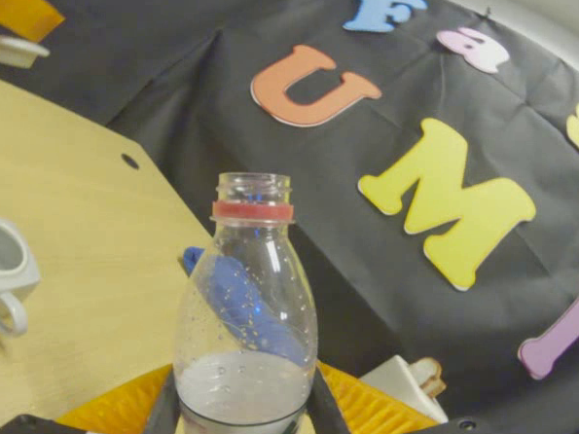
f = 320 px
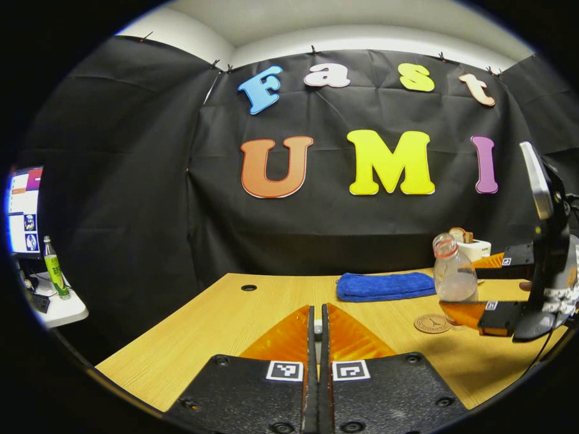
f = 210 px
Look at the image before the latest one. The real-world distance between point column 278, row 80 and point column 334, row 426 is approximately 32.7 in.
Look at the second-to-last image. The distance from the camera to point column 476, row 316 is 22.4 in.
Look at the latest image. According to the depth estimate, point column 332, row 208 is 26.7 in from the camera.
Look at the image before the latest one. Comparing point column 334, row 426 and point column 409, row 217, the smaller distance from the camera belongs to point column 334, row 426.
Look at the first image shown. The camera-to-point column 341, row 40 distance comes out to 30.1 in.
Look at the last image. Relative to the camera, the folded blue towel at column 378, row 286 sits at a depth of 19.4 in.
